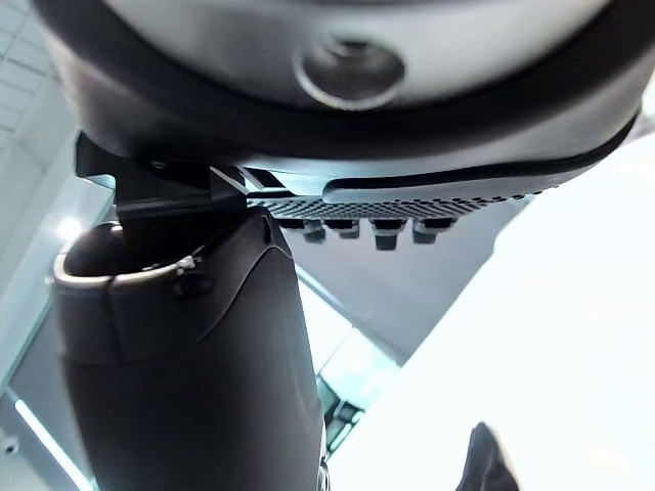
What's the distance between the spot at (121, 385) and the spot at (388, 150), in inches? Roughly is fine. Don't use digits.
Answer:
Two inches.
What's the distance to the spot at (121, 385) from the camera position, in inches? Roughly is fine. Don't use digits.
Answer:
Two inches.
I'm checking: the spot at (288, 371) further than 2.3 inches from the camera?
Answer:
Yes.
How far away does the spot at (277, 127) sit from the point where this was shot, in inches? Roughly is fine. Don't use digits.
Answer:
Two inches.
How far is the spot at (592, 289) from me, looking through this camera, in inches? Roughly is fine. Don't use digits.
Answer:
Fourteen inches.
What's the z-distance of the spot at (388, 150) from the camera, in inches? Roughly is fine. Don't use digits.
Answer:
Two inches.
